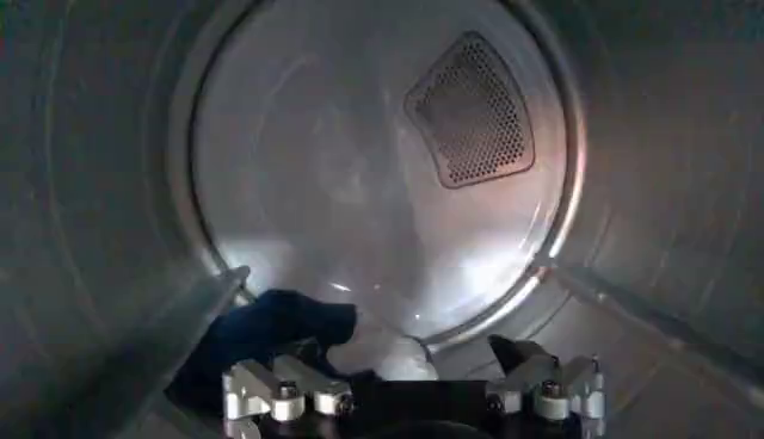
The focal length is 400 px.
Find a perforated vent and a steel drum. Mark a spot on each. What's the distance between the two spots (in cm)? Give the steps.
Perforated vent: at (472, 115), depth ≈ 4.9 cm
Steel drum: at (358, 179), depth ≈ 5.1 cm
Difference across the image ≈ 1.6 cm
Depth difference = 5.1 - 4.9 = 0.2 cm
Distance = √(difference across the image² + depth difference²) = √(1.6² + 0.2²) = 1.6 cm
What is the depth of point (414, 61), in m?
0.05
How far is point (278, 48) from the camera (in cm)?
4.4
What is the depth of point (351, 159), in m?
0.05
